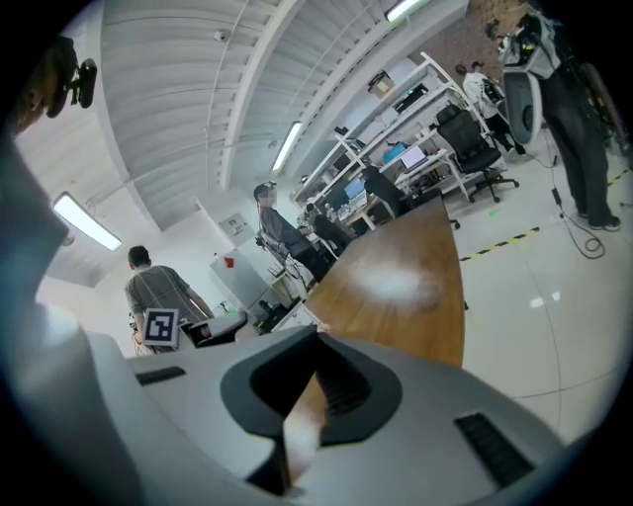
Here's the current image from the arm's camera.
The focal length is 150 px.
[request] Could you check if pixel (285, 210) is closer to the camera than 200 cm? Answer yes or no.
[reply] no
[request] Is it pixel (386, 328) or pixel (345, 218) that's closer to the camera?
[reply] pixel (386, 328)
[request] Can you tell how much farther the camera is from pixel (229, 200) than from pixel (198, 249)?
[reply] 41 cm
